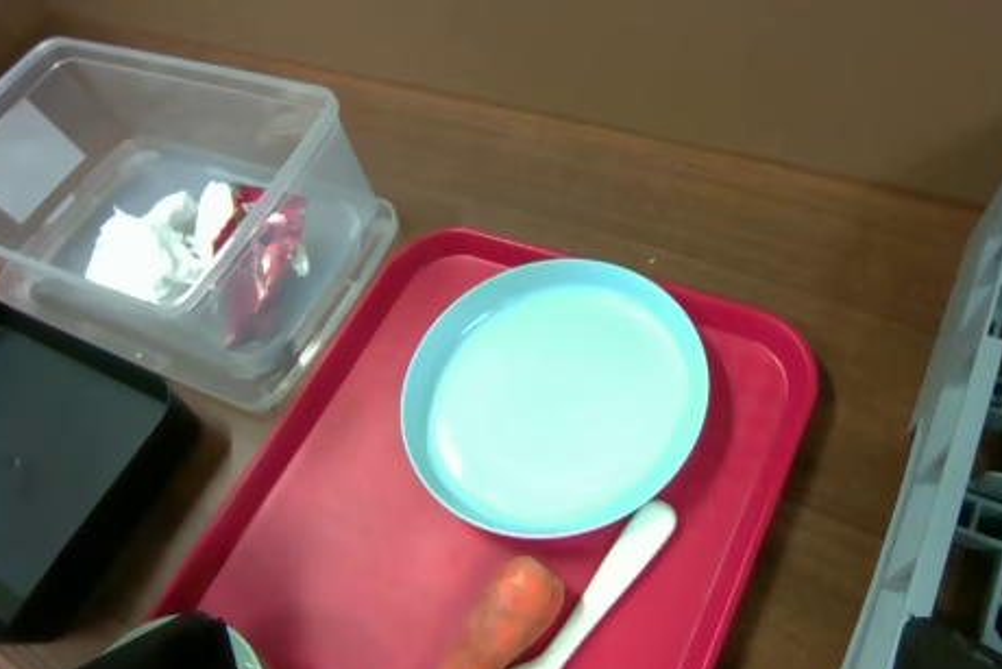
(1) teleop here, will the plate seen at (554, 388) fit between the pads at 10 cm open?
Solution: No
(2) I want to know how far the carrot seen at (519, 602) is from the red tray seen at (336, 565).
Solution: 13.0 cm
